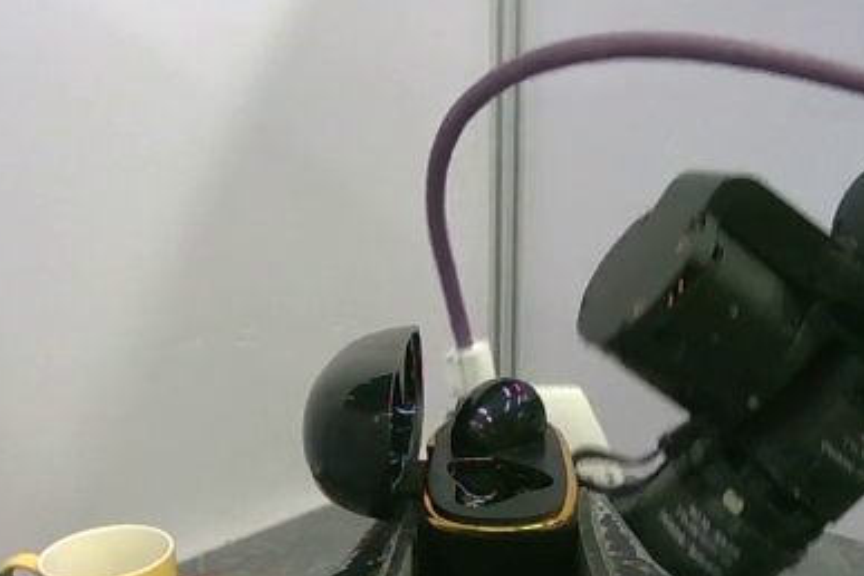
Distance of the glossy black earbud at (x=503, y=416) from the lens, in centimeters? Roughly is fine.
14

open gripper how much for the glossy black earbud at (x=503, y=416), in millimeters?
15

